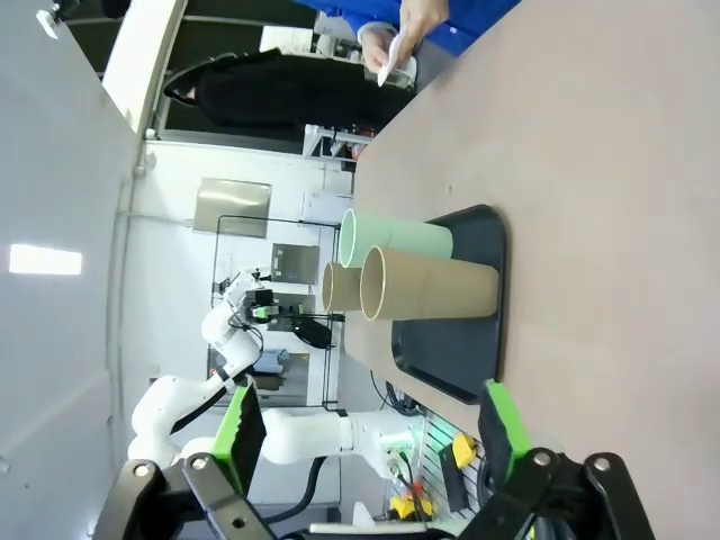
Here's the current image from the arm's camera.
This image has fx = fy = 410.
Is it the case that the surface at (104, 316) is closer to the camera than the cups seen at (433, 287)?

No

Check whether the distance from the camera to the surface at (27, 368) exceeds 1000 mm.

Yes

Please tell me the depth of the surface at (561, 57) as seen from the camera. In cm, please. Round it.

About 37 cm

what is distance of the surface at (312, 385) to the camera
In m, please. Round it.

About 4.34 m

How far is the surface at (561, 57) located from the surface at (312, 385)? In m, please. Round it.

About 4.26 m

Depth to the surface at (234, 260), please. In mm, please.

About 4139 mm

